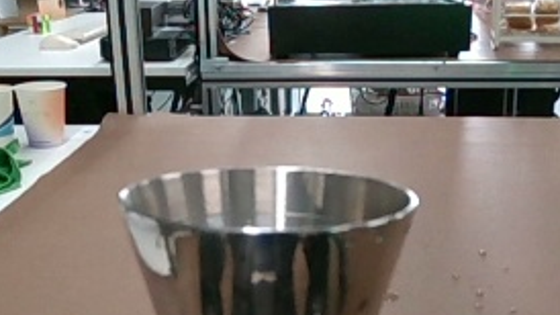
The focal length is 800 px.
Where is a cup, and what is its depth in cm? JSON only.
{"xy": [39, 97], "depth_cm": 115.9}
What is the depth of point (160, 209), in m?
0.129
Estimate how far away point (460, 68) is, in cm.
182.4
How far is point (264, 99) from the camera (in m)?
1.914
